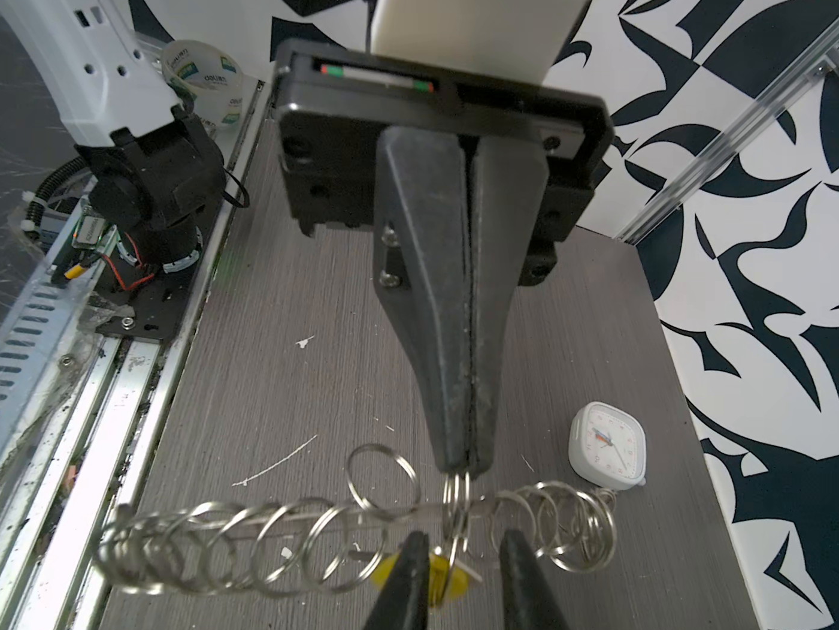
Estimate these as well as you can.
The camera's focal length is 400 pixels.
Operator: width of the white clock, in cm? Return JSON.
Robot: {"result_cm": 10}
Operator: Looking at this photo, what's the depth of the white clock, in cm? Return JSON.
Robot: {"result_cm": 52}
